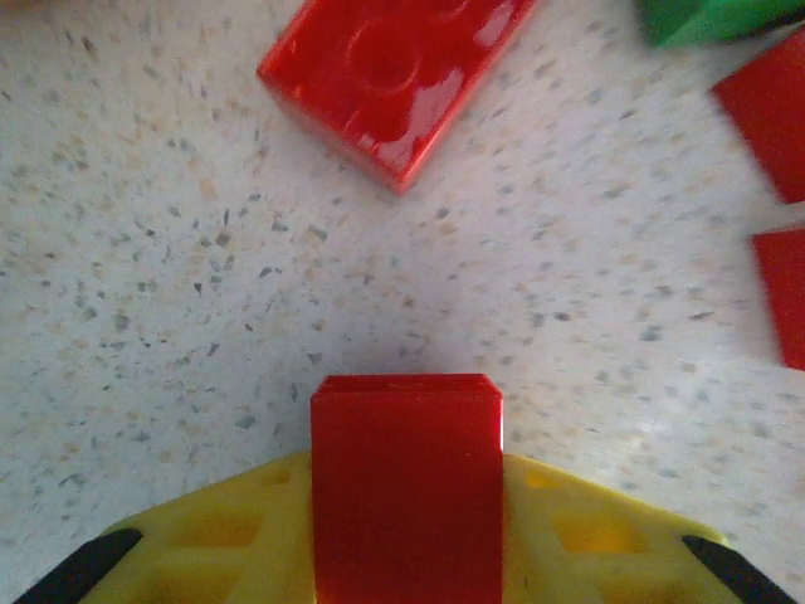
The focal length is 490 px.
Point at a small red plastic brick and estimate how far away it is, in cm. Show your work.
Pixel: (406, 446)
Opposite edges: (312, 489), (502, 489)
Span in the image = 502 - 312 = 190 px
Actual span ~ 3.1 cm
Distance = focal length * actual span / span in the image = 490 * 3.1 / 190 = 8.0 cm
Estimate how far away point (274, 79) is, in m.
0.083
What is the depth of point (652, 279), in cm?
11.0
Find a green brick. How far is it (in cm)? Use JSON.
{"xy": [674, 22], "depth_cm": 9.7}
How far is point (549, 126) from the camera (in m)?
0.107
